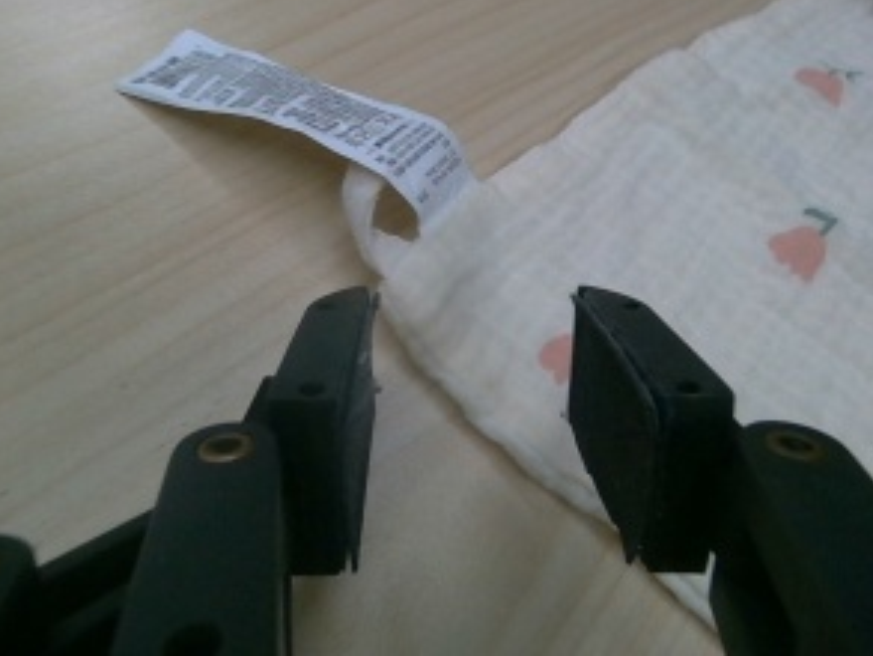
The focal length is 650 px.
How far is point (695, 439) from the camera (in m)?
0.07
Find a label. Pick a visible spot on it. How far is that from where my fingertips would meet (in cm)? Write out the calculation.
Where the fingertips would meet: pixel (466, 341), depth ≈ 11.4 cm
Label: pixel (302, 105), depth ≈ 16.0 cm
Ahead = object depth - fingertip depth = 16.0 - 11.4 = 4.6 cm
Right of the fingertips ≈ -3.7 cm
Down from the fingertips ≈ -5.5 cm
Straight-line distance = √(ahead² + right² + down²) = √(4.6² + (-3.7)² + (-5.5)²) = 8.1 cm
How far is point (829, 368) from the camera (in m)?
0.16
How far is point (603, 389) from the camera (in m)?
0.09
